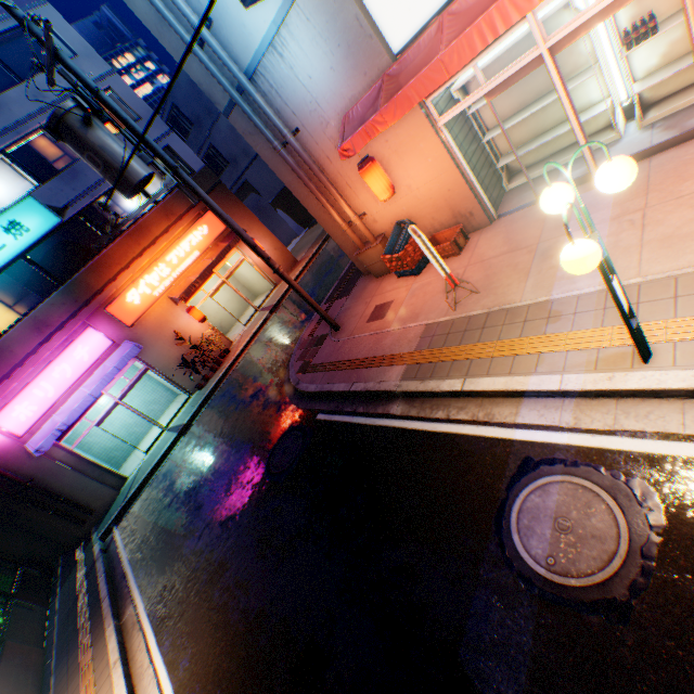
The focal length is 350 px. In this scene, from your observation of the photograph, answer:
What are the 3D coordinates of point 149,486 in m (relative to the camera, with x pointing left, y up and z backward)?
(7.41, -5.21, -12.98)

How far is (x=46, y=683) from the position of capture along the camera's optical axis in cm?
800

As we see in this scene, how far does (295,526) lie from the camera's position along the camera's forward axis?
6.14 meters

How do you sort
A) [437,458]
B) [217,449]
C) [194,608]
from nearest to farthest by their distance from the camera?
1. [437,458]
2. [194,608]
3. [217,449]

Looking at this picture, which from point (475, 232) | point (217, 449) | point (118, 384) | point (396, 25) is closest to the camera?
point (396, 25)

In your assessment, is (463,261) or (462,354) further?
(463,261)

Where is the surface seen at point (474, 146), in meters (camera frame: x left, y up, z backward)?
(-2.90, 4.55, -7.90)

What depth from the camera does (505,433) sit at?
457 centimetres

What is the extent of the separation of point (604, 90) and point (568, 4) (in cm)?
179

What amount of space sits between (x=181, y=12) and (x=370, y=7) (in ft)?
12.9

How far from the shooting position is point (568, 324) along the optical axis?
475cm

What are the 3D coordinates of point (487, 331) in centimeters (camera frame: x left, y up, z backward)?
(-233, 26, -576)

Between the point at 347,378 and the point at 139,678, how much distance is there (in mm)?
6670

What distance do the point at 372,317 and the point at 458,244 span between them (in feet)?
8.80

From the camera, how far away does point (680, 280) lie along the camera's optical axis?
4.10m

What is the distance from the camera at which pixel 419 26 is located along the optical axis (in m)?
5.93

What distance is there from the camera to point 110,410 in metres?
14.7

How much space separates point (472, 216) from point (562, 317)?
4035 millimetres

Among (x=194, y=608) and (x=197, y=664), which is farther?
(x=194, y=608)

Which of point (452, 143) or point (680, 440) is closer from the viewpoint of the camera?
point (680, 440)

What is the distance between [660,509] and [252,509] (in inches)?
267

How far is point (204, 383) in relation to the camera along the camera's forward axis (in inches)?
660

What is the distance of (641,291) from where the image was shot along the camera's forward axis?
14.3 ft
